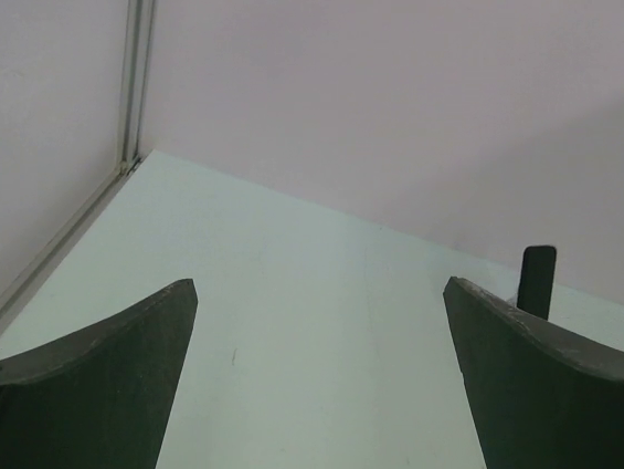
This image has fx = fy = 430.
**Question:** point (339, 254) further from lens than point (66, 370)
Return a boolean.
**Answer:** true

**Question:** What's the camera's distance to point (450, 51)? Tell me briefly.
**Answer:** Looks like 0.653 meters.

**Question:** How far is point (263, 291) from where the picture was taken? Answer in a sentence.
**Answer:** The camera is 0.635 meters from point (263, 291).

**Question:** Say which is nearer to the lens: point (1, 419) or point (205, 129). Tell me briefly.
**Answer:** Going with point (1, 419).

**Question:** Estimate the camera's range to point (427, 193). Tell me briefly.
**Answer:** Approximately 0.809 meters.

